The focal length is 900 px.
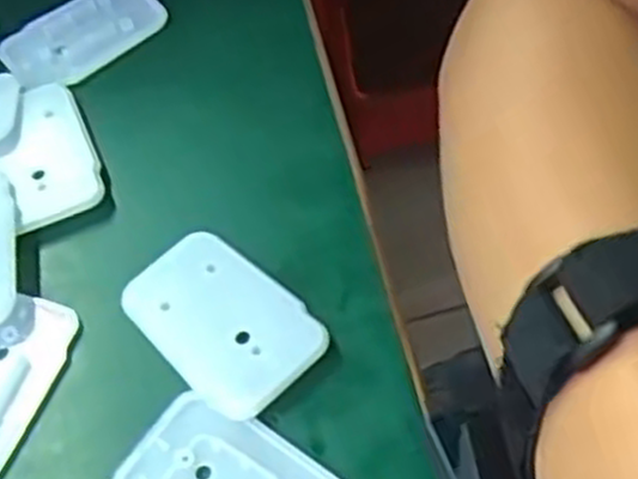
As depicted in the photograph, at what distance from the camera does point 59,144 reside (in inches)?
13.84

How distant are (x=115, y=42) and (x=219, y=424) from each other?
0.186 m

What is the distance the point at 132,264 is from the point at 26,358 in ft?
0.160

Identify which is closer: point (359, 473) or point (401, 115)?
point (359, 473)

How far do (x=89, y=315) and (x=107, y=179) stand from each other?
0.194 feet

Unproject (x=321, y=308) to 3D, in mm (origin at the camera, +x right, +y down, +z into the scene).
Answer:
(1, 23, 305)

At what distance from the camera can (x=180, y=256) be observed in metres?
0.314

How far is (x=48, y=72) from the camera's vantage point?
382 mm

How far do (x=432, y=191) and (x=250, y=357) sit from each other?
2.949ft

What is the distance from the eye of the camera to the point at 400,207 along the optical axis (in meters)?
1.166

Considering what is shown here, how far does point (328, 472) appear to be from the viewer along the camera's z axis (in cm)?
27.1

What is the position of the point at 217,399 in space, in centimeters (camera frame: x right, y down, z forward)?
(-3.3, 5.1, 28.6)

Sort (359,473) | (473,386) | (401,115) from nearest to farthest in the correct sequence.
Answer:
1. (359,473)
2. (473,386)
3. (401,115)

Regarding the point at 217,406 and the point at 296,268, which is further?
the point at 296,268

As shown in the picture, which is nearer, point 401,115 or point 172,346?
point 172,346

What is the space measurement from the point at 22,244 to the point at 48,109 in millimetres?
63

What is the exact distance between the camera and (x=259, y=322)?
297mm

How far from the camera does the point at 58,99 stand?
367mm

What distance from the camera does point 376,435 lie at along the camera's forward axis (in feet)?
0.910

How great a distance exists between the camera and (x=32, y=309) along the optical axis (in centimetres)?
31.5

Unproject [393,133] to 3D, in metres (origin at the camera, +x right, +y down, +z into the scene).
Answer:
(0.093, -0.133, 1.134)

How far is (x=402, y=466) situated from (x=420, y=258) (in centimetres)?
92.7

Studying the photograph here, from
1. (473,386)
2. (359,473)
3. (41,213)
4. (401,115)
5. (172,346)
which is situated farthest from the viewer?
(401,115)
